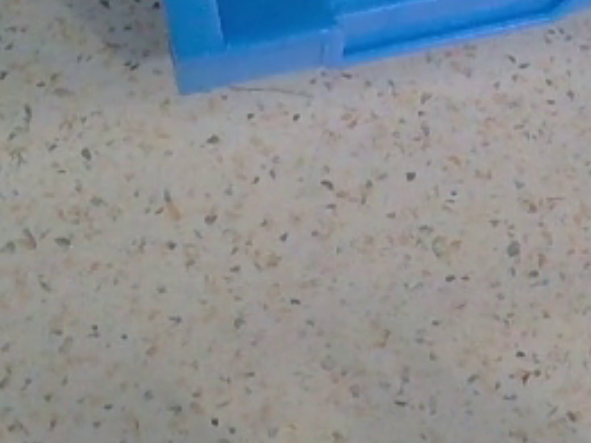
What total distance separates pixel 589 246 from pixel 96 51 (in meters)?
0.16

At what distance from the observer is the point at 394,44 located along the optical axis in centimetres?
24.5

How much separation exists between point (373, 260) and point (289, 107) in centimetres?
5.2

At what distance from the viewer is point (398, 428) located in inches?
10.18

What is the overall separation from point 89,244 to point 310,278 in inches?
2.50

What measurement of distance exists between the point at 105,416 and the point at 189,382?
25mm

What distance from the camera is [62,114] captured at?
0.26m

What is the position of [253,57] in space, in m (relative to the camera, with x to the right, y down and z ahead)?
(-0.010, -0.040, 0.221)

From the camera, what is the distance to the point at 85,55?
266 mm

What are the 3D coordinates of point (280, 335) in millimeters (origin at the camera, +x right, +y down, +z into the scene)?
(-4, 33, 260)

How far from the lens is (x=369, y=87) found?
0.892 ft

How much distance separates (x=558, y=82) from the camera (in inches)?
10.93

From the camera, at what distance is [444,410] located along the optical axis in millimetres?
260

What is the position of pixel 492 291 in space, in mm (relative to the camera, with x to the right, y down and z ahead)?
(60, 22, 267)

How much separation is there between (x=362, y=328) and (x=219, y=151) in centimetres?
6.7

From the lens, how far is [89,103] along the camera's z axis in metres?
0.26

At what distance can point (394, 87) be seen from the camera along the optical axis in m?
0.27
